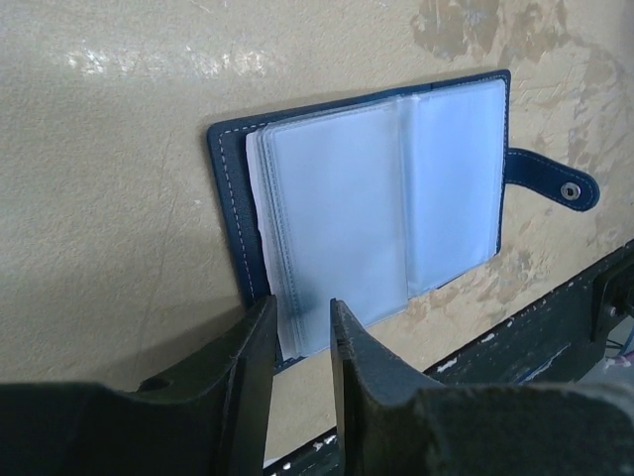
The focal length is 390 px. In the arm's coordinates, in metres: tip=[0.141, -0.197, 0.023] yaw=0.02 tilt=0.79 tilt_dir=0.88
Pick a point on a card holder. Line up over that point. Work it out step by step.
Card holder: at (364, 200)
Going straight down, the gripper lands at: (297, 301)
Offset right in the picture: about 0.030 m
Offset up in the picture: about 0.037 m
Picture right, in the arm's axes = (cos(yaw), sin(yaw)) = (cos(0.02), sin(0.02)) = (1.000, 0.020)
Picture up, in the arm's axes = (-sin(yaw), cos(yaw)) = (-0.020, 1.000)
Move = offset right * picture right + offset up * picture up = 0.030 * (1.000, 0.020) + 0.037 * (-0.020, 1.000) = (0.029, 0.038) m
New position = tip + move = (0.141, -0.197) + (0.029, 0.038) = (0.170, -0.159) m
Distance to move = sqrt(0.029^2 + 0.038^2) = 0.048 m
Lined up to begin with (within 0.02 m)? 0.048 >= 0.02, so no
